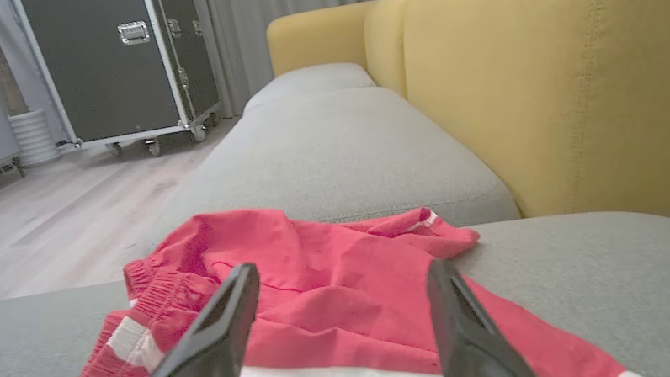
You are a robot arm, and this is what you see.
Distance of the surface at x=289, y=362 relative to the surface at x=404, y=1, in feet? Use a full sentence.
The 3D distance between the surface at x=404, y=1 and the surface at x=289, y=362 comes to 4.9 ft.
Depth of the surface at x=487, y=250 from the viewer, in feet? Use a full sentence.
The surface at x=487, y=250 sits 1.2 ft from the camera.
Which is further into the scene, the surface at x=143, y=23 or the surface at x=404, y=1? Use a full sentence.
Of the surface at x=143, y=23 and the surface at x=404, y=1, the one sitting further away is the surface at x=143, y=23.
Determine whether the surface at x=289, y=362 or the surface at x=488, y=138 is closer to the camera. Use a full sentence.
Looking at the surface at x=289, y=362 and the surface at x=488, y=138, the camera sits closer to the surface at x=289, y=362.
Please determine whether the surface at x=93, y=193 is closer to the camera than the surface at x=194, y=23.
Yes
